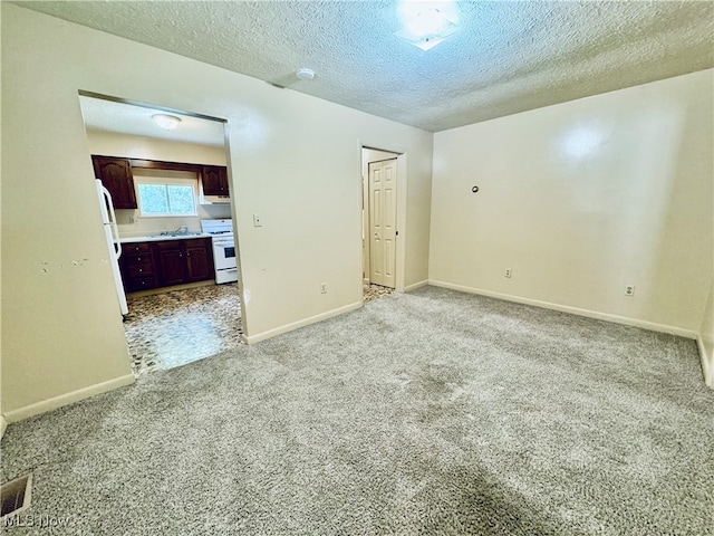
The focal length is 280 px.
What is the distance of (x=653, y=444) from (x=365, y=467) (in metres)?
1.60

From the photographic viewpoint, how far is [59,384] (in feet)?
6.41

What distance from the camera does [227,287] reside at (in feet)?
16.4

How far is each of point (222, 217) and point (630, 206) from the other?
6.21 meters

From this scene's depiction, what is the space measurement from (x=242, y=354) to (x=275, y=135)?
2.11m

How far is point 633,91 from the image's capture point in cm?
283

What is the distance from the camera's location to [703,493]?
1.28 meters

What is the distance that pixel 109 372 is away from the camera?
6.98ft

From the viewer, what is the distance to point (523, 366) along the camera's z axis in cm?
236

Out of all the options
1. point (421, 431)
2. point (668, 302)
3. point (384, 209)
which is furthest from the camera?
point (384, 209)

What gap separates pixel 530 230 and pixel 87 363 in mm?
4707

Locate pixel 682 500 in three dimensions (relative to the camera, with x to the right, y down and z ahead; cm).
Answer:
(145, 103, 125)

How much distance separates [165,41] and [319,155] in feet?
4.94

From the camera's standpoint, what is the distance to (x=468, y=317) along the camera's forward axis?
3.43 metres

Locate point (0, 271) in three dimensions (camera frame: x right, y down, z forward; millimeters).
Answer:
(-2158, 24, 1708)

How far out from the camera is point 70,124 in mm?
1820

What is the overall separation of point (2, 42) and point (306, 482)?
291cm

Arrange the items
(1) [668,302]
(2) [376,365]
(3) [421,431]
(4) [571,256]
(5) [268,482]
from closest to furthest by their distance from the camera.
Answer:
(5) [268,482] → (3) [421,431] → (2) [376,365] → (1) [668,302] → (4) [571,256]

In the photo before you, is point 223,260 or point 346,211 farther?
point 223,260

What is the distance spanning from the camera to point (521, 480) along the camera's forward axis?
4.49 feet

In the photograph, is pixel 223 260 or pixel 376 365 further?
pixel 223 260

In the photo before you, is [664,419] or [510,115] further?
[510,115]

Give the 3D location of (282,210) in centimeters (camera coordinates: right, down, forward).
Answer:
(-76, -59, 290)
